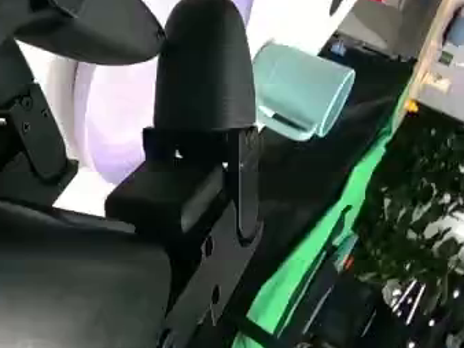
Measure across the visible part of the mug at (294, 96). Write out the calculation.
Physical size ≈ 8.6 cm
Endpoints: (282, 133), (309, 55)
Size in pixels = √((309 − 282)² + (133 − 55)²) = 83 px
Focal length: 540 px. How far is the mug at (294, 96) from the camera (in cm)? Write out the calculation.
Depth = focal length × physical size ÷ size in pixels = 540 × 8.6 ÷ 83 = 56.0 cm
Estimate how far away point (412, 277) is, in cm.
422.2
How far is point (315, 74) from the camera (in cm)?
55.1
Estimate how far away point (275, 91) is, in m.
0.56
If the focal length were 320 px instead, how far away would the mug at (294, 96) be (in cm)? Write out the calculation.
Depth = focal length × physical size ÷ size in pixels = 320 × 8.6 ÷ 83 = 33.2 cm
